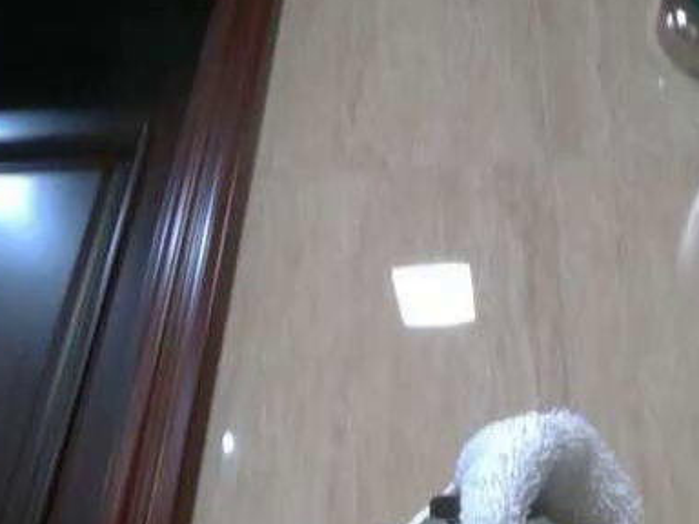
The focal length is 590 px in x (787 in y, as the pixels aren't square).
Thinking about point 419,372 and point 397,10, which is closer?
point 419,372

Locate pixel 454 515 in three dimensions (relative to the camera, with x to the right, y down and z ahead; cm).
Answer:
(3.1, 5.6, 16.8)

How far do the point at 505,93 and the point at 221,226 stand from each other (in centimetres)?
24.0

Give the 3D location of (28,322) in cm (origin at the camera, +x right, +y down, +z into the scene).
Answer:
(-29.9, 4.5, 61.1)

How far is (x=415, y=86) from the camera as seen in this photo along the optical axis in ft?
1.658

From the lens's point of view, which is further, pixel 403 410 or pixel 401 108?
pixel 401 108

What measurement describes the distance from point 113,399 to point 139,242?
0.128 m

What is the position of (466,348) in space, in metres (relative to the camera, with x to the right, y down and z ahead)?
(0.079, 0.043, 0.387)

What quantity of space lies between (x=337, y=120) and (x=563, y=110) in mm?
186

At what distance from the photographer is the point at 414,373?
0.387m

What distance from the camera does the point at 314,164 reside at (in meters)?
0.491

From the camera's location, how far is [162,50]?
718mm

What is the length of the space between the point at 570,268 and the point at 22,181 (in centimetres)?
58.4

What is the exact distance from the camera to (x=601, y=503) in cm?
17.7

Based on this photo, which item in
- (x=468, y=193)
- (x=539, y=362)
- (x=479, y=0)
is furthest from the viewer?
(x=479, y=0)

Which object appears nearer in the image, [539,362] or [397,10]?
[539,362]

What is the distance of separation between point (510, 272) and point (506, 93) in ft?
0.439

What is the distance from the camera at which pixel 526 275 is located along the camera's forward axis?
40.1 cm

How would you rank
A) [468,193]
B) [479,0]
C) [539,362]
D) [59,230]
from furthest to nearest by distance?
[59,230]
[479,0]
[468,193]
[539,362]

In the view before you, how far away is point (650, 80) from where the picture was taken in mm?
456

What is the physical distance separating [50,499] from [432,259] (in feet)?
1.152

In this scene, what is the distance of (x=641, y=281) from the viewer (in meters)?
0.379

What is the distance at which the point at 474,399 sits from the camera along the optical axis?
0.369m
